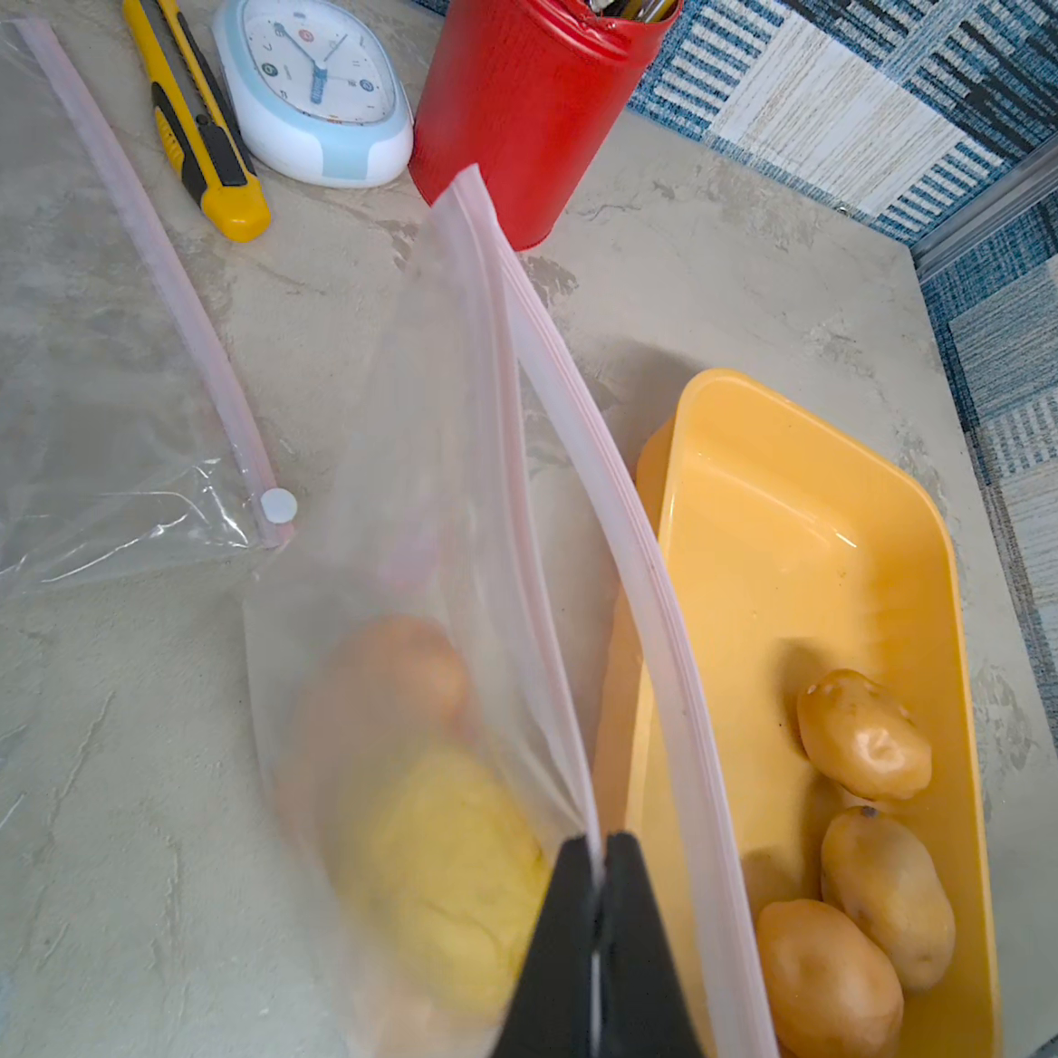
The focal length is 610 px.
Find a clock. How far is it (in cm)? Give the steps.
Position in the image: (316, 92)
Edges: (229, 93), (404, 93)
Span in the image = 404 - 229 = 175 px
Real span ~ 9.3 cm
Distance = focal length * real span / span in the image = 610 * 9.3 / 175 = 32.4 cm
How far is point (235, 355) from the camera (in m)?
0.302
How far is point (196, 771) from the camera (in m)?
0.245
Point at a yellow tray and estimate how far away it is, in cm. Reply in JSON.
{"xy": [800, 533], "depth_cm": 46.3}
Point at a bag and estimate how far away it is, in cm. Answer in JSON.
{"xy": [8, 432], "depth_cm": 24.7}
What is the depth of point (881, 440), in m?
0.582
